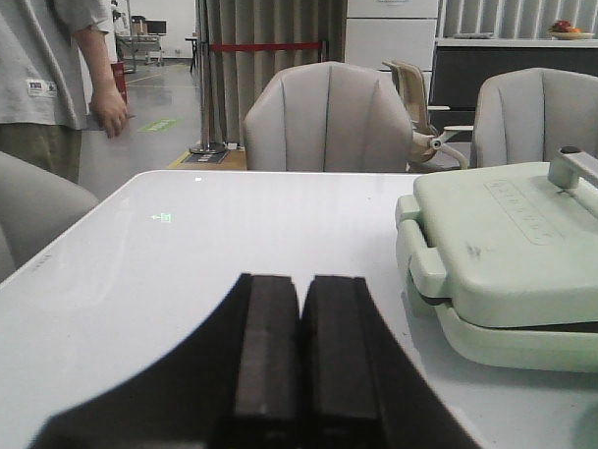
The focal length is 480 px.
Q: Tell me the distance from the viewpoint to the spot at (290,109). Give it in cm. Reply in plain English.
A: From where the picture was taken, the spot at (290,109) is about 142.1 cm away.
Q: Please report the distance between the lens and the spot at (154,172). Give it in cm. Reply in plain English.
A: Relative to the camera, the spot at (154,172) sits at a depth of 92.1 cm.
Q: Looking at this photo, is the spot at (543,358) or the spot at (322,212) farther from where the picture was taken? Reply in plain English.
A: Between the spot at (543,358) and the spot at (322,212), the object deeper in the scene is the spot at (322,212).
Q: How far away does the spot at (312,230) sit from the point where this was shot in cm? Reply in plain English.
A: The spot at (312,230) sits 67.2 cm from the camera.
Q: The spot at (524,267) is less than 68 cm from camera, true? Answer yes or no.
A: yes
